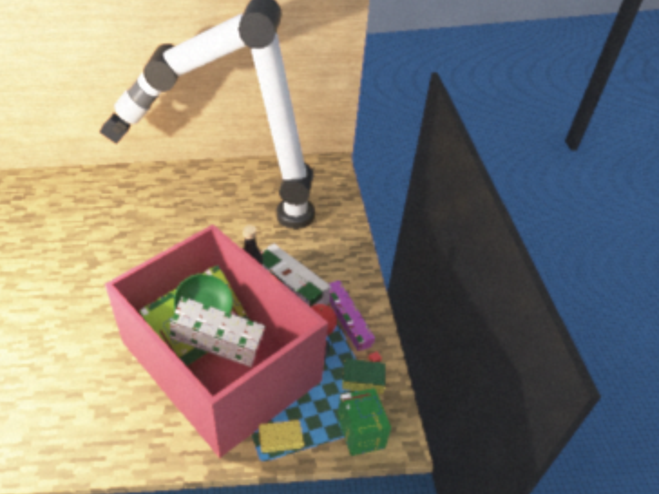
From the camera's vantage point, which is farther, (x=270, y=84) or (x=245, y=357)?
(x=270, y=84)

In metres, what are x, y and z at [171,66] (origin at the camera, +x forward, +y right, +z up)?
(1.525, -0.399, 0.454)

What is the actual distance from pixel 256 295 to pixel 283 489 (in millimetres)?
921

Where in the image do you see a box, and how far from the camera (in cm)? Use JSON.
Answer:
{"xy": [350, 317], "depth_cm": 152.0}

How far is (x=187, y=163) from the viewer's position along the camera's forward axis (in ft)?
6.510

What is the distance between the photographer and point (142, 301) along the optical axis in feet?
4.623

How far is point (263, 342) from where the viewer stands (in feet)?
4.876

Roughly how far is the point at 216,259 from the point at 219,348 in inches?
11.82

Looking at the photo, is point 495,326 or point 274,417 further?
point 495,326

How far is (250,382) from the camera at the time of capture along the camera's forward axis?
1.174 meters

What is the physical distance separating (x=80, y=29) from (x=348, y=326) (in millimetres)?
1088

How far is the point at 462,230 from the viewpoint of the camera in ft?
5.684

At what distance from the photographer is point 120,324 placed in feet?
4.516

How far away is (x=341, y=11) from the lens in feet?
5.703

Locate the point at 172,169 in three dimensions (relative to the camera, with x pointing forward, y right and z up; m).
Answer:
(1.960, -0.510, 0.253)

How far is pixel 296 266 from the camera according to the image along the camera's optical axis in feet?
5.202

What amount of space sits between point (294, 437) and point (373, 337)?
1.061 feet

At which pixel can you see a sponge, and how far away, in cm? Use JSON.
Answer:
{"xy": [364, 375], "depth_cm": 139.7}

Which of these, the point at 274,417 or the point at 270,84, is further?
the point at 270,84
